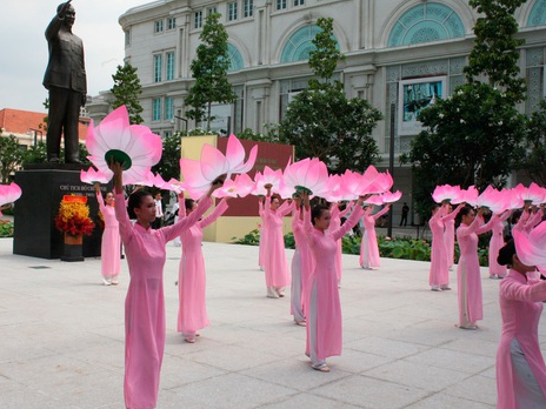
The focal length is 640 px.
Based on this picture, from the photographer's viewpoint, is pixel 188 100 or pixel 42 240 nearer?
pixel 42 240

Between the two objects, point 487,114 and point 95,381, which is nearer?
point 95,381

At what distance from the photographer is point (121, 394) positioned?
5.04m

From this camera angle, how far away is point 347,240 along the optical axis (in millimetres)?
20405

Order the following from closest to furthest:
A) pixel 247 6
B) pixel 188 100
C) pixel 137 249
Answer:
pixel 137 249, pixel 188 100, pixel 247 6

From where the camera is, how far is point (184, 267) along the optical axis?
7.63m

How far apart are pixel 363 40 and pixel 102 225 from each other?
26.6m

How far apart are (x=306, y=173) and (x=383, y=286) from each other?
664 centimetres

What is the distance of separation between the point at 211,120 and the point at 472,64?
16.0 meters

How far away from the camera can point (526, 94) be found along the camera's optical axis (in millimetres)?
31943

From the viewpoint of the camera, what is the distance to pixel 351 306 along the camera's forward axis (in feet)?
32.2

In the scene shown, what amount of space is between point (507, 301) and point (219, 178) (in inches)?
83.8

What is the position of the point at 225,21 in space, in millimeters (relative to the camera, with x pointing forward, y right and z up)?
(44838, -3367, 12881)

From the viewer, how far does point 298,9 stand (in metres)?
40.8

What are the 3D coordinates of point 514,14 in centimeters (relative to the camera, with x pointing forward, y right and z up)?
(3268, 1214, 956)

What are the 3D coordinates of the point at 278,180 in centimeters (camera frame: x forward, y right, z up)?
(799, 6, 30)

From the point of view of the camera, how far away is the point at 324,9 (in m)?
39.7

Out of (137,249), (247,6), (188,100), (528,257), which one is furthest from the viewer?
(247,6)

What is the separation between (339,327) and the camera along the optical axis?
20.2ft

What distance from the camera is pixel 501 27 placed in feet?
82.2

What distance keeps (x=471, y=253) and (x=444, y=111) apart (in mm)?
15815

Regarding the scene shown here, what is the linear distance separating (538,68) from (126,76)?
21.9 metres
